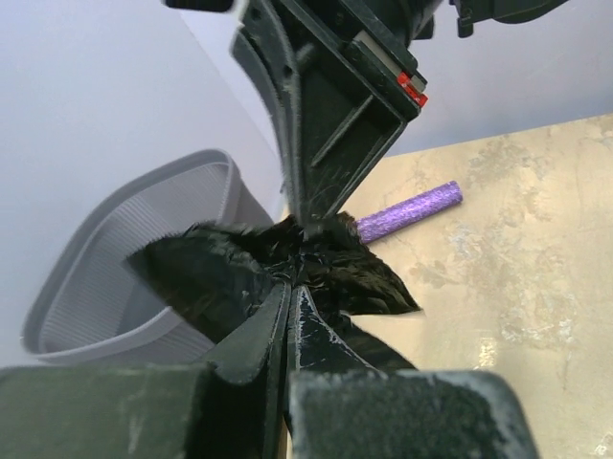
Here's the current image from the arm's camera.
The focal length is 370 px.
From where the picture was taken, the point at x=240, y=124 is about 77.8 centimetres away.
A straight line from the point at x=240, y=124 to the point at x=475, y=141 would be 46.2 centimetres long.
From the camera's viewpoint, the farther of the point at x=475, y=141 and the point at x=551, y=261 is the point at x=475, y=141.
The picture puts the point at x=420, y=80 at a depth of 19.1 centimetres.
Measured from the camera, the point at x=129, y=135 sits behind the point at x=164, y=312 by 26.0 centimetres.
The vector from the point at x=420, y=80 to the point at x=129, y=135 has a length of 49.3 centimetres.
The picture puts the point at x=452, y=252 at a depth of 55.6 centimetres.
